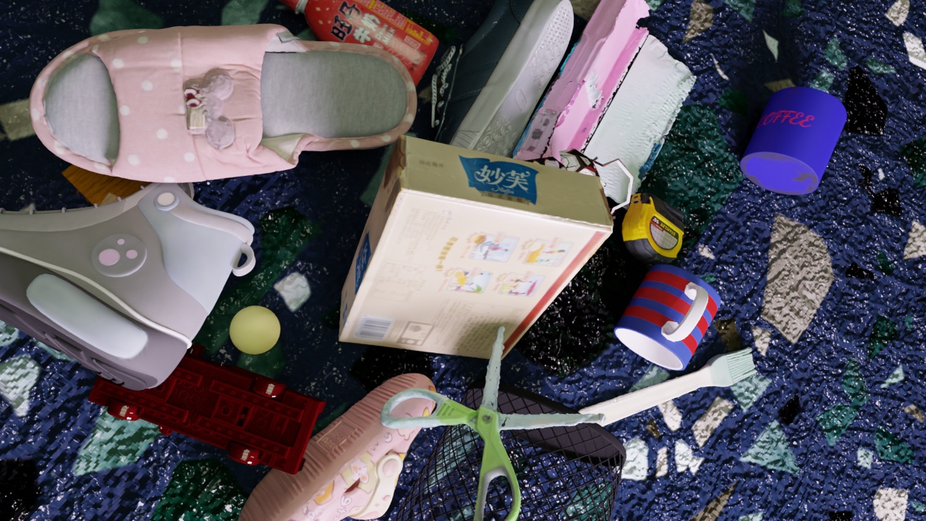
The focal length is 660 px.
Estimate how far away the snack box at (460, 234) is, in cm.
52.1
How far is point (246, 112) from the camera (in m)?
0.46
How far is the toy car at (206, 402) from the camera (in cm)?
52.1
